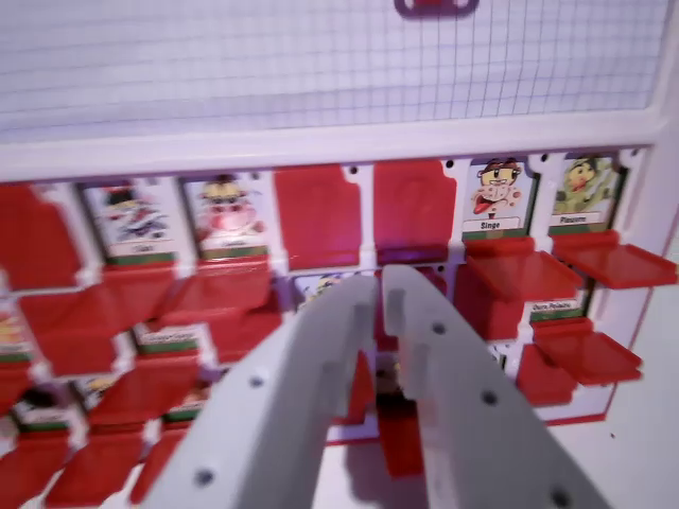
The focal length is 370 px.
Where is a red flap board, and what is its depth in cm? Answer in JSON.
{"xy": [319, 204], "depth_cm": 11.9}
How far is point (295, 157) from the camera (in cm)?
11.0
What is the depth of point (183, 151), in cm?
11.0
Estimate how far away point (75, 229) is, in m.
0.12
